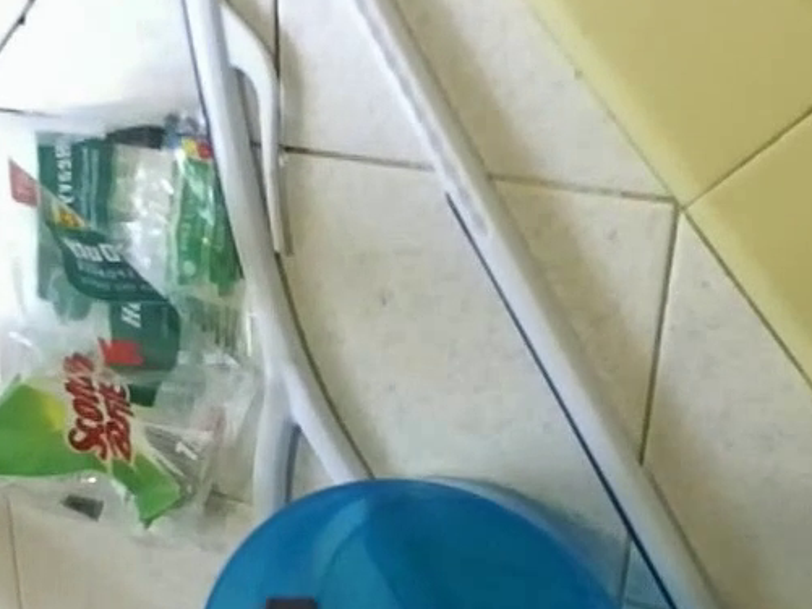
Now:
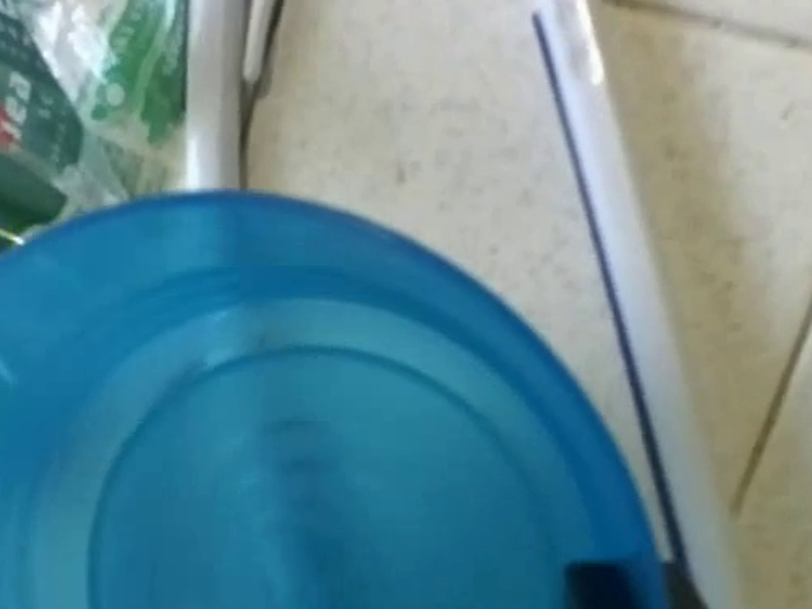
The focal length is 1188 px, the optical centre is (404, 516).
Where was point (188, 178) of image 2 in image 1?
[254, 315]
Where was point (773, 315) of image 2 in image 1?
[633, 360]
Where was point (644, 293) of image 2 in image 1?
[551, 359]
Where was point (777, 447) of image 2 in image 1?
[653, 439]
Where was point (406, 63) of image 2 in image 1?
[369, 229]
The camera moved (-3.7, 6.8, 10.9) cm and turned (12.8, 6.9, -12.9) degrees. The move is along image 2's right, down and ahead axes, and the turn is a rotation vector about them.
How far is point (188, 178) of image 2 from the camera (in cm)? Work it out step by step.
In image 1: (254, 315)
Lens distortion: small
Without the rotation = (254, 315) rotated by (-12.8, -6.9, 12.9) degrees = (129, 534)
Shift in y = 534 − 178 = 356 px
Pixels from centre = 534 − 516 = 18 px
Depth = (focal length × move down − pixels from centre × move ahead) ÷ shift = (1188 × 6.8 − 18 × 10.9) ÷ 356 = (8078.4 − 196.2) ÷ 356 = 7882.2 ÷ 356 = 22.1 cm
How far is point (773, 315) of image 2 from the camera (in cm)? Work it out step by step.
In image 1: (633, 360)
Lens distortion: small
Without the rotation = (633, 360) rotated by (-12.8, -6.9, 12.9) degrees = (487, 663)
Shift in y = 663 − 315 = 348 px
Pixels from centre = 663 − 516 = 147 px
Depth = (focal length × move down − pixels from centre × move ahead) ÷ shift = (1188 × 6.8 − 147 × 10.9) ÷ 348 = (8078.4 − 1602.3) ÷ 348 = 6476.1 ÷ 348 = 18.6 cm
